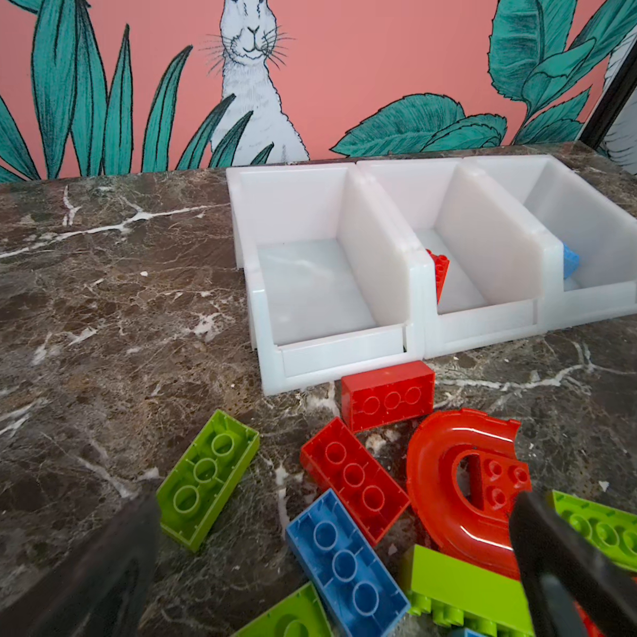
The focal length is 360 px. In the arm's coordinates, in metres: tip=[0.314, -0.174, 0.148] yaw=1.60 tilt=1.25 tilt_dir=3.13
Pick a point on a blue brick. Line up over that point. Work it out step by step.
Blue brick: pixel (367, 602)
Spot straight below the gripper: (298, 598)
Gap right in the image ≈ 0.034 m
Gap up in the image ≈ -0.002 m
Image right, in the arm's axes = (cos(yaw), sin(yaw)) = (cos(1.60), sin(1.60)) = (-0.029, 1.000)
Image up, in the arm's axes = (-sin(yaw), cos(yaw)) = (-1.000, -0.029)
Move = gap right * image right + gap up * image up = 0.034 * (-0.029, 1.000) + (-0.002) * (-1.000, -0.029) = (0.001, 0.034) m
Goal = tip + move = (0.314, -0.174) + (0.001, 0.034) = (0.315, -0.140) m
Length of the move = sqrt(0.001^2 + 0.034^2) = 0.034 m
Lined up already (within 0.02 m)? 0.034 >= 0.02, so no
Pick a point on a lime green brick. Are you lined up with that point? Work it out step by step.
Lime green brick: pixel (474, 598)
Spot straight below the gripper: (298, 598)
Gap right in the image ≈ 0.084 m
Gap up in the image ≈ -0.001 m
Image right, in the arm's axes = (cos(yaw), sin(yaw)) = (cos(1.60), sin(1.60)) = (-0.029, 1.000)
Image up, in the arm's axes = (-sin(yaw), cos(yaw)) = (-1.000, -0.029)
Move = gap right * image right + gap up * image up = 0.084 * (-0.029, 1.000) + (-0.001) * (-1.000, -0.029) = (-0.001, 0.084) m
Goal = tip + move = (0.314, -0.174) + (-0.001, 0.084) = (0.313, -0.090) m
Length of the move = sqrt((-0.001)^2 + 0.084^2) = 0.084 m
Lined up (within 0.02 m)? 0.084 >= 0.02, so no
